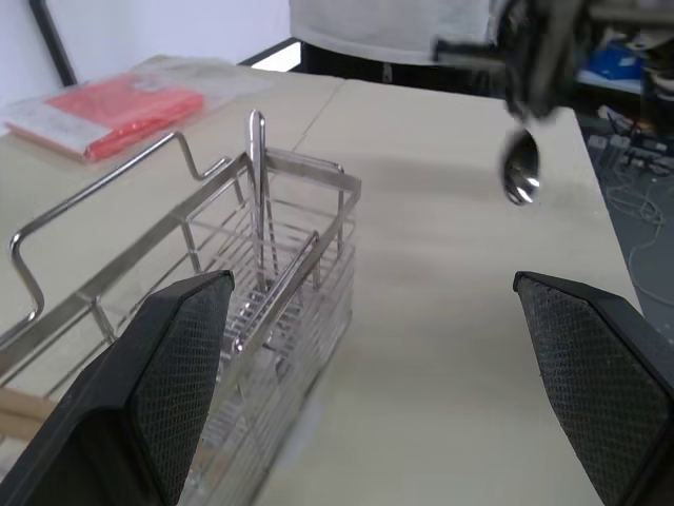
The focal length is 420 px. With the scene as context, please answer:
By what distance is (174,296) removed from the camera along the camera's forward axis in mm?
76

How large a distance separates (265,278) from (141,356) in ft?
0.883

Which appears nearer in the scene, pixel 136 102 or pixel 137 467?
pixel 137 467

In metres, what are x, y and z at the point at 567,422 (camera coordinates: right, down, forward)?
(0.045, 0.033, 0.080)

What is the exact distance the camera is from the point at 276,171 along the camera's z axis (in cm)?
28.5

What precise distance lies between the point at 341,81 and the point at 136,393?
82.2 cm

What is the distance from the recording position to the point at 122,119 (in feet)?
1.917

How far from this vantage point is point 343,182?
267 millimetres

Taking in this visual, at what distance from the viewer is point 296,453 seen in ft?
0.892

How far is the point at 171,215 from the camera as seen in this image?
248 mm

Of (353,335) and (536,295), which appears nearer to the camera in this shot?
(536,295)

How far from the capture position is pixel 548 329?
0.289ft

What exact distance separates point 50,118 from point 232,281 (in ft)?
2.092

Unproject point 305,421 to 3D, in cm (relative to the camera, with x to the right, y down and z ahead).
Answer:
(-2.1, 11.6, 28.8)

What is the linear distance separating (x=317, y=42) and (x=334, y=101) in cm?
20.0

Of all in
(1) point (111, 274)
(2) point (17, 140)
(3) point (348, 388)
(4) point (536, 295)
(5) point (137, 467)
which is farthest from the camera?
(2) point (17, 140)

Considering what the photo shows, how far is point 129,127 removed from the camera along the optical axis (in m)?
0.570

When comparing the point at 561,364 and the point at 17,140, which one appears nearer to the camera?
the point at 561,364

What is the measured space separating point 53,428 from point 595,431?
85 millimetres

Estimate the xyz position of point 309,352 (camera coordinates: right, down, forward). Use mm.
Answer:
(-19, 68, 288)

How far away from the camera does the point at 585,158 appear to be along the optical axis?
0.568 m

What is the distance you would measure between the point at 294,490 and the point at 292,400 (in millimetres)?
55

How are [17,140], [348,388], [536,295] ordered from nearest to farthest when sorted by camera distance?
1. [536,295]
2. [348,388]
3. [17,140]
